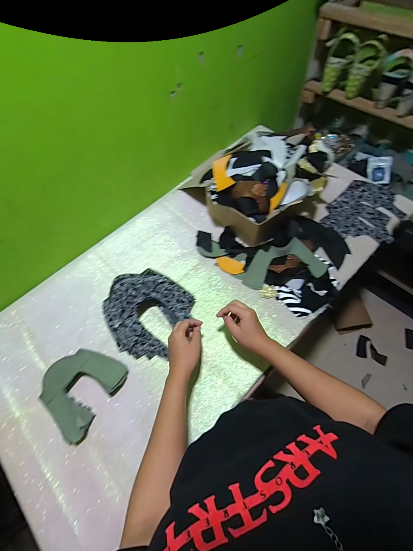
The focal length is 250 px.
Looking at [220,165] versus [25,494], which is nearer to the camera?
[25,494]

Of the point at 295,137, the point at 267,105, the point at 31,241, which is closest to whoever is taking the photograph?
the point at 31,241

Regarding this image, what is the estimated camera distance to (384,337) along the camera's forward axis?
1267 millimetres

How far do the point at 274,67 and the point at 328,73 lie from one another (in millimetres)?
167

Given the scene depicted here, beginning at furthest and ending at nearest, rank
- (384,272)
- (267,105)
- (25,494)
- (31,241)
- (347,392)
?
(384,272), (267,105), (31,241), (25,494), (347,392)

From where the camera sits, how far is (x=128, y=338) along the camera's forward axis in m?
0.571

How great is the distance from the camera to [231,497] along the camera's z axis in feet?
0.621

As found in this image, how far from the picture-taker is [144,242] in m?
0.747

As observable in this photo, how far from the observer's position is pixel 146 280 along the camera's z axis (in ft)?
1.918

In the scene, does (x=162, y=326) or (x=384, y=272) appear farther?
(x=384, y=272)

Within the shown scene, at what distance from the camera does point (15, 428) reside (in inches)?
20.56

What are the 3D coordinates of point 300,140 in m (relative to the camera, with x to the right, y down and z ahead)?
(0.271, -0.387, 0.706)

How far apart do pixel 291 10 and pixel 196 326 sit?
0.897 metres

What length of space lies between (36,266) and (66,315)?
0.170 metres

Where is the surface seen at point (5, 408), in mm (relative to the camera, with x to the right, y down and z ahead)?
(-445, 294, 543)

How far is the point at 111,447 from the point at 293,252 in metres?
0.612

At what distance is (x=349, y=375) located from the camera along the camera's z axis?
1.229 meters

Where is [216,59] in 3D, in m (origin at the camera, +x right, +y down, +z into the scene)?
(0.026, -0.560, 0.637)

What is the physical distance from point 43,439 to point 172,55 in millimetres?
886

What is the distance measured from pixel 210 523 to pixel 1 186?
639 mm

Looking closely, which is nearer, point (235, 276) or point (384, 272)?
point (235, 276)

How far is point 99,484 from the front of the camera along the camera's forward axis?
0.477 meters

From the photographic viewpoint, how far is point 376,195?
74.5cm
